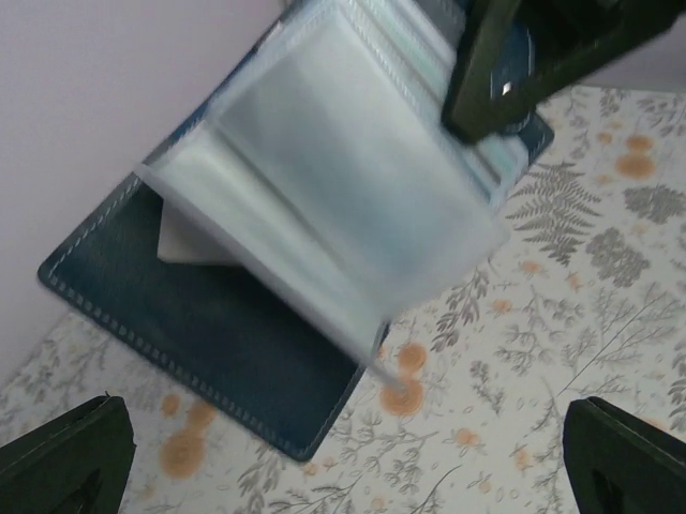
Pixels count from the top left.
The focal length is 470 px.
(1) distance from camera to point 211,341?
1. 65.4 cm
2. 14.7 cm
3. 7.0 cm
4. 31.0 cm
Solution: 2. 14.7 cm
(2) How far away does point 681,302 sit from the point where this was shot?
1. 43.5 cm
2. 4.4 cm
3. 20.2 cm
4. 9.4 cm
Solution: 1. 43.5 cm
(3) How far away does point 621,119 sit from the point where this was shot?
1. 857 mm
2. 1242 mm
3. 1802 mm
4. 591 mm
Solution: 4. 591 mm
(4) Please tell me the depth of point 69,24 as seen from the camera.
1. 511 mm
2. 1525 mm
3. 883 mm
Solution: 1. 511 mm
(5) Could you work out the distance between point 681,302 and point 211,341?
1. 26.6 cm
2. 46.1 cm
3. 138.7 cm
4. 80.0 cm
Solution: 2. 46.1 cm
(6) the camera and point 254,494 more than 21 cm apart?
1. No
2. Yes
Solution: 2. Yes
